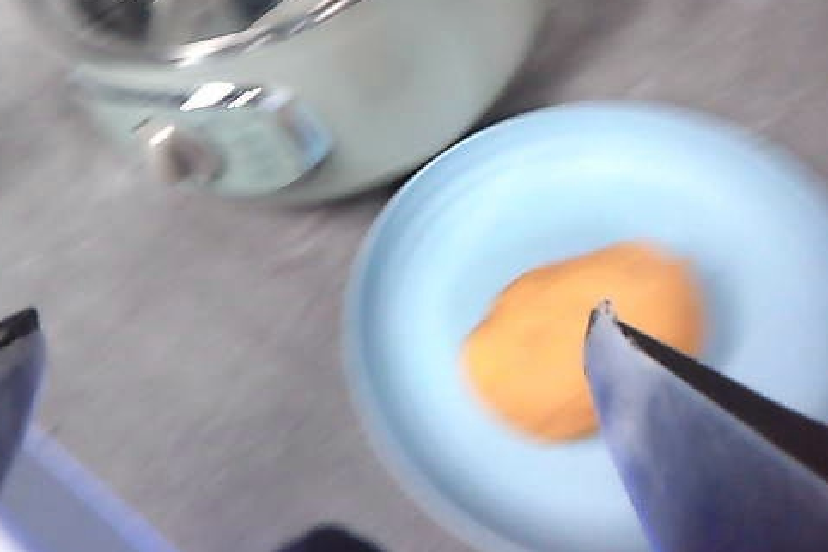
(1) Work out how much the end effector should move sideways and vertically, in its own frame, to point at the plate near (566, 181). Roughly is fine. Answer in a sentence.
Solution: You'd move 117 millimetres to the right and 60 millimetres down.
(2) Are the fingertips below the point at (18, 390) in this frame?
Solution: No.
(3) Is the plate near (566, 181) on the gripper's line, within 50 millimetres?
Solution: no
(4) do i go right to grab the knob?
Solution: no
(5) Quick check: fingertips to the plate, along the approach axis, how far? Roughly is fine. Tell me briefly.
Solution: The plate: 223 millimetres.
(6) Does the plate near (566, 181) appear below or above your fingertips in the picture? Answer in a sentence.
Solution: The plate near (566, 181) appears above the fingertips in the picture.
